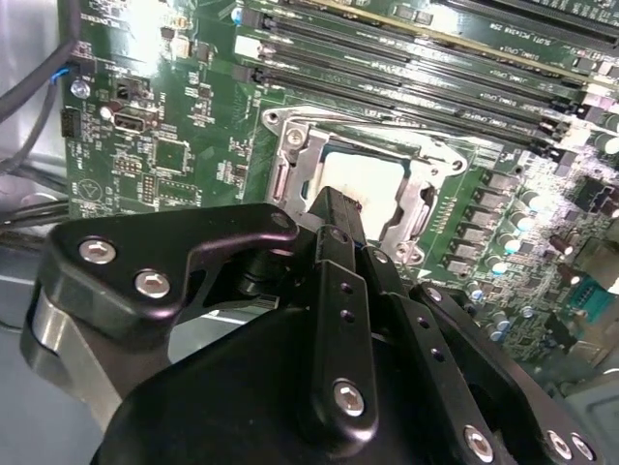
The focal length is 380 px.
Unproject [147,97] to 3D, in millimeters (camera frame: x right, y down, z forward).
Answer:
(-74, -61, 176)

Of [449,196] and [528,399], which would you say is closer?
[528,399]

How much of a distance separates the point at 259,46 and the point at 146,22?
0.052 meters

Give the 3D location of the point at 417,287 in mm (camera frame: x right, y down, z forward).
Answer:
(36, 19, 125)

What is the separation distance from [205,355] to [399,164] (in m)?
0.142

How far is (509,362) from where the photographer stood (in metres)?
0.104

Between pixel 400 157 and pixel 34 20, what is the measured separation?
0.181m

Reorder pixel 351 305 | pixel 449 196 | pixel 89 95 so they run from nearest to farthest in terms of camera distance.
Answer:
pixel 351 305 → pixel 89 95 → pixel 449 196

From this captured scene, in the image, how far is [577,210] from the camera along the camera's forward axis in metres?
0.205

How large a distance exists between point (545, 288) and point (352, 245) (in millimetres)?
167

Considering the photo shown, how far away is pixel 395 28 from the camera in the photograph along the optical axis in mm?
162

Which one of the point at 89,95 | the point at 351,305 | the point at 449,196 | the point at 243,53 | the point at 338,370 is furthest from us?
the point at 449,196

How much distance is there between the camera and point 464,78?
0.172m

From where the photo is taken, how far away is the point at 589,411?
0.639 feet

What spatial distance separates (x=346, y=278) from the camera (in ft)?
0.329

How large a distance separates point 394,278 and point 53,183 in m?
0.194

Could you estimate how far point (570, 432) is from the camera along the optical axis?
0.087 metres

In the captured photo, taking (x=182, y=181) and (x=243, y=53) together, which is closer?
(x=243, y=53)

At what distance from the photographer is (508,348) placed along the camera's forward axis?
0.831 ft

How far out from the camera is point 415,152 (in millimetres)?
188

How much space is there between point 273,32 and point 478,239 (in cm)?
14.6

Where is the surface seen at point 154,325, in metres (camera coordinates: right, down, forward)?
(-0.027, 0.017, 0.068)

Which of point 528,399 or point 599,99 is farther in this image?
point 599,99
